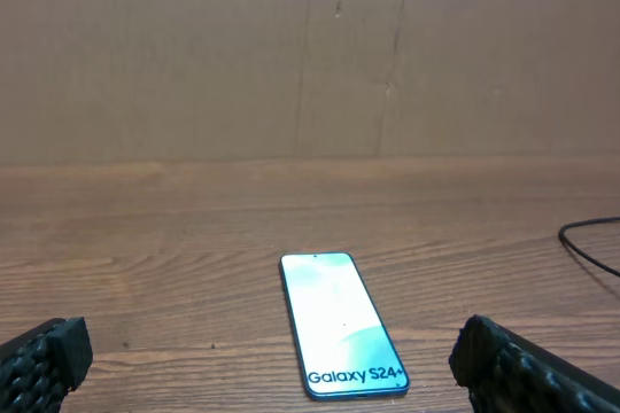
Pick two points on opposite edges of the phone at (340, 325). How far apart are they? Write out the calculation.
Physical size ≈ 7.5 cm
Edges: (294, 335), (379, 317)
Size in the image = √((379 - 294)² + (335 - 317)²) = 87 px
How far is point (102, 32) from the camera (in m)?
0.513
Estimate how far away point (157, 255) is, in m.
0.393
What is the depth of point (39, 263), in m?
0.376
